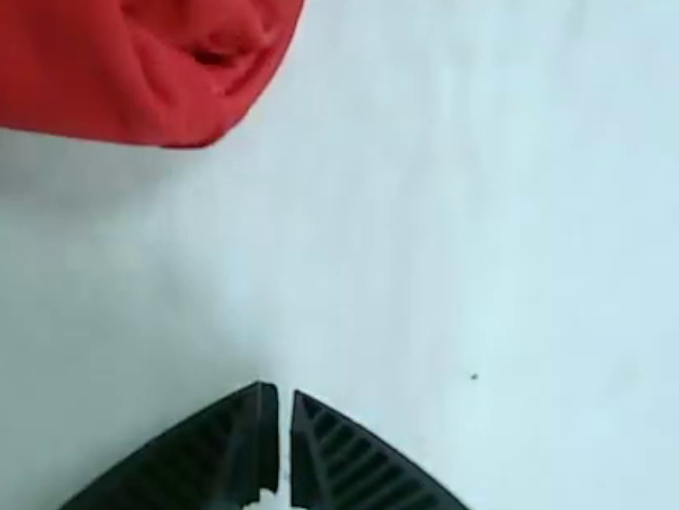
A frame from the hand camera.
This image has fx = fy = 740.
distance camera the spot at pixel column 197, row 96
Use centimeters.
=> 11.5 centimeters.
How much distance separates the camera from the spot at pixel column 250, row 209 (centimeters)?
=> 13.1 centimeters.
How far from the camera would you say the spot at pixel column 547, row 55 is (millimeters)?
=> 141 millimeters.
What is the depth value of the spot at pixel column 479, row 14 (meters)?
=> 0.138 meters.
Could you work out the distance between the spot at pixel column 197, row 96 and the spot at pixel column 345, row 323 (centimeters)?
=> 4.7 centimeters.
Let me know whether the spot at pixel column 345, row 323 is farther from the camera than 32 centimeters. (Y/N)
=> N.
